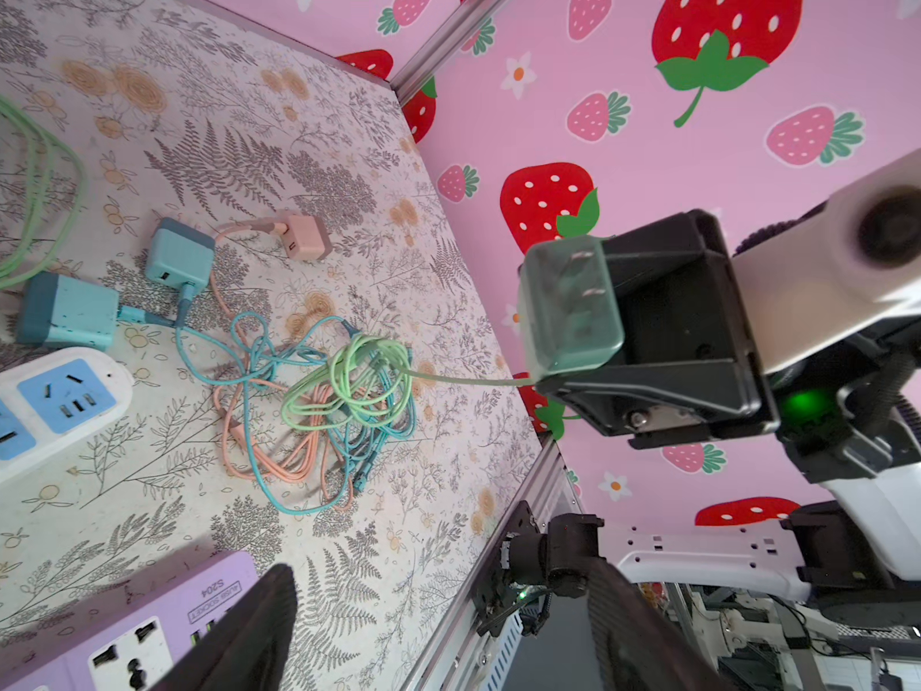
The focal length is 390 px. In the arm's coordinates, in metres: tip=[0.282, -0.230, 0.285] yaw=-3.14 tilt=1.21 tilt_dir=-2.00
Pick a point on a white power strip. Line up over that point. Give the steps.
White power strip: at (10, 412)
Spot straight below the gripper: (145, 596)
Offset right in the picture ≈ -0.097 m
Offset up in the picture ≈ 0.081 m
Picture right, in the arm's axes = (cos(yaw), sin(yaw)) = (cos(-3.14), sin(-3.14)) = (-1.000, -0.002)
Picture up, in the arm's axes = (-sin(yaw), cos(yaw)) = (0.002, -1.000)
Move = offset right × picture right + offset up × picture up = -0.097 × (-1.000, -0.002) + 0.081 × (0.002, -1.000) = (0.097, -0.081) m
New position = tip + move = (0.282, -0.230) + (0.097, -0.081) = (0.379, -0.311) m
Length of the move = √(0.097² + (-0.081)²) = 0.126 m
Lined up to begin with (within 0.02 m)? 0.126 ≥ 0.02, so no
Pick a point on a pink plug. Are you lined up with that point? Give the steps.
Pink plug: at (303, 236)
Spot straight below the gripper: (145, 596)
Offset right in the picture ≈ 0.032 m
Offset up in the picture ≈ 0.313 m
Picture right, in the arm's axes = (cos(yaw), sin(yaw)) = (cos(-3.14), sin(-3.14)) = (-1.000, -0.002)
Picture up, in the arm's axes = (-sin(yaw), cos(yaw)) = (0.002, -1.000)
Move = offset right × picture right + offset up × picture up = 0.032 × (-1.000, -0.002) + 0.313 × (0.002, -1.000) = (-0.031, -0.313) m
New position = tip + move = (0.282, -0.230) + (-0.031, -0.313) = (0.251, -0.543) m
Length of the move = √((-0.031)² + (-0.313)²) = 0.315 m
Lined up (within 0.02 m)? 0.315 ≥ 0.02, so no
